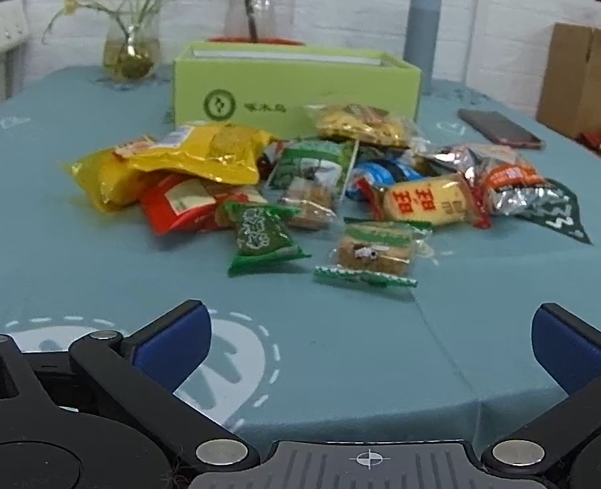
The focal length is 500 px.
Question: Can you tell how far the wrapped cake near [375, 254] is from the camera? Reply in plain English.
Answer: Its depth is about 31.9 centimetres.

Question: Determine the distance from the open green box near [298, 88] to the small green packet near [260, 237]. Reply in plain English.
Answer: Roughly 26.7 centimetres.

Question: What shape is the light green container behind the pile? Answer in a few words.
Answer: A long rectangular box

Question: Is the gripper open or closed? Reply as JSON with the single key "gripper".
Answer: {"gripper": "open"}

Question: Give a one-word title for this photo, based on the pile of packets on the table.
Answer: Snacks

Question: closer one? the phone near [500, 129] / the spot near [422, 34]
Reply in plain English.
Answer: The phone.

